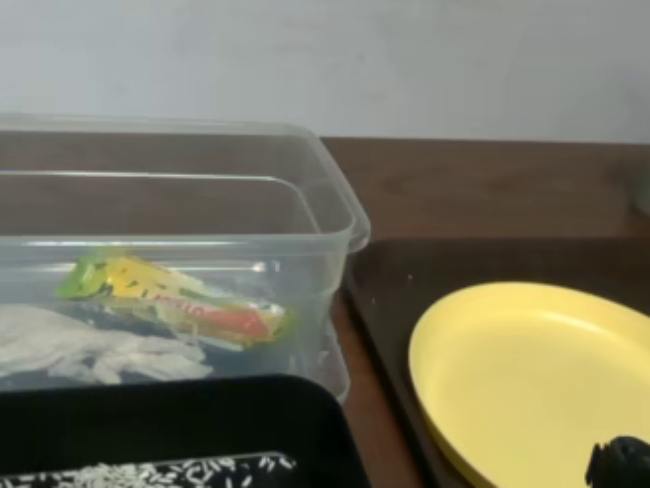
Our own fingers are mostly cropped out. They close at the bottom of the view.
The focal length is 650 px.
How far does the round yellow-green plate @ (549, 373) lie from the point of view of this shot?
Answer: approx. 36.0 cm
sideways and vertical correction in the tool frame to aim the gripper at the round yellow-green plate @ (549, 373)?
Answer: 15.2 cm to the right and 14.9 cm down
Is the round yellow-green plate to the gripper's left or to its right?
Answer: right
